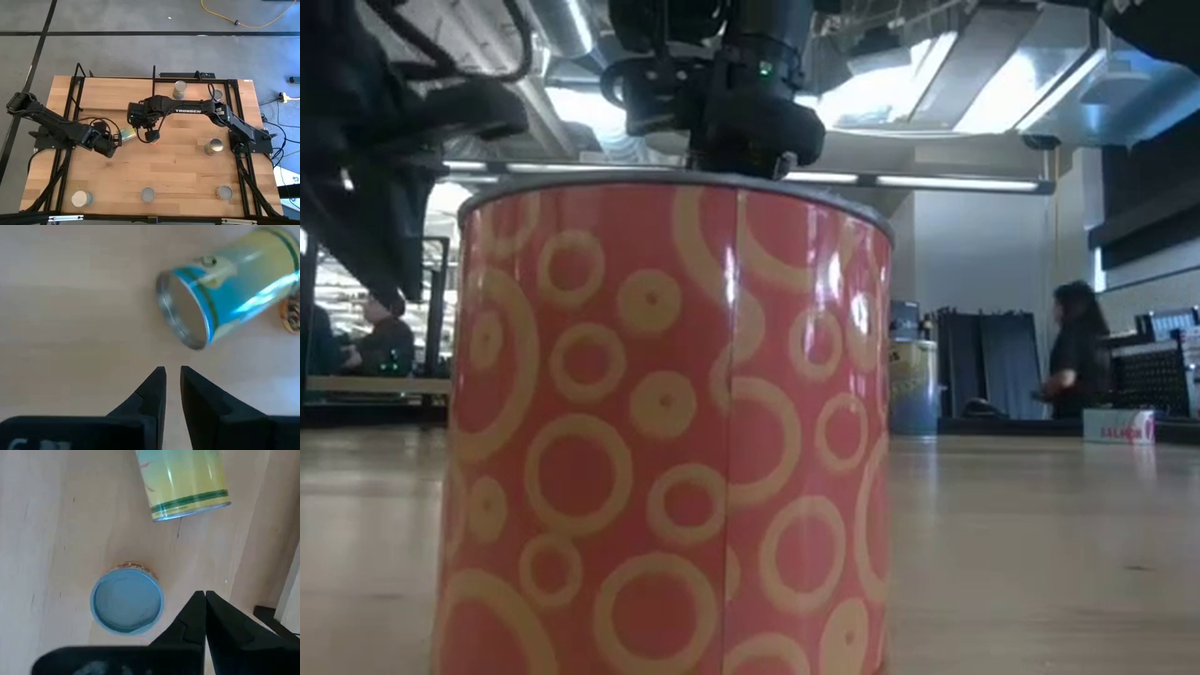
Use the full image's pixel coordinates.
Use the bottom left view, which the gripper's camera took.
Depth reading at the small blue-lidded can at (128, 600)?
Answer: 191 mm, roughly.
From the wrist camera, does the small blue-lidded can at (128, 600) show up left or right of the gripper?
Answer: Looks like left.
